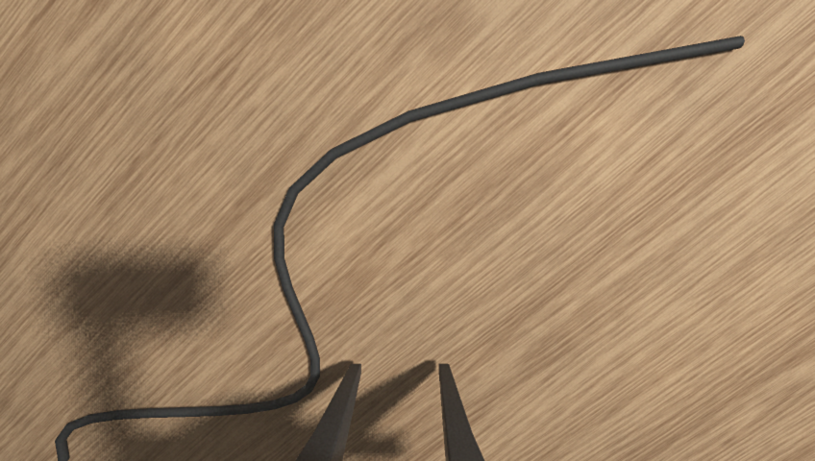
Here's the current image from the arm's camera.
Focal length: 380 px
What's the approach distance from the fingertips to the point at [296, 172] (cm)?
0.8 cm
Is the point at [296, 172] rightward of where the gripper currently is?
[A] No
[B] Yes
A
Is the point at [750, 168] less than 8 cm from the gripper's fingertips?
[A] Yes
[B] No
B
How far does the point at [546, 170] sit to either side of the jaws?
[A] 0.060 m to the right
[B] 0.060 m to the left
A
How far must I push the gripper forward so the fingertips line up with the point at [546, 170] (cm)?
0.9 cm
